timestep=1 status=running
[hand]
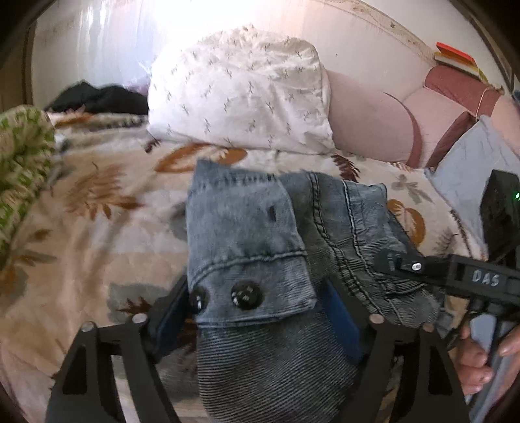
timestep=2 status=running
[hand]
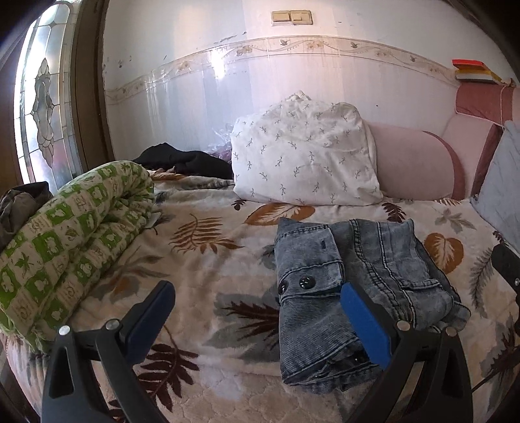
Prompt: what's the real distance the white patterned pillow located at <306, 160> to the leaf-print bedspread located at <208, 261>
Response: 12.0 inches.

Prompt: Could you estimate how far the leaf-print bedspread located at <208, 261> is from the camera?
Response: 11.8 inches.

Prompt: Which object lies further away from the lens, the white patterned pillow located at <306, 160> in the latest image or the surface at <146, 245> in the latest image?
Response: The white patterned pillow located at <306, 160> in the latest image.

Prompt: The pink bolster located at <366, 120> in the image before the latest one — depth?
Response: 16.7 inches.

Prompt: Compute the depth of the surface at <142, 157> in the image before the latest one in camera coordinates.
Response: 11.4 inches.

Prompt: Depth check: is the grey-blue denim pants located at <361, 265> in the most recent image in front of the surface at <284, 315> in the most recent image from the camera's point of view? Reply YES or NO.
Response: NO.

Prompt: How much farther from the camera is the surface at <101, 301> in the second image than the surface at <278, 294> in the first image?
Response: 5.1 inches.

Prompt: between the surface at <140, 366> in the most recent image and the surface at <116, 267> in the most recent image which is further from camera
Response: The surface at <116, 267> in the most recent image.

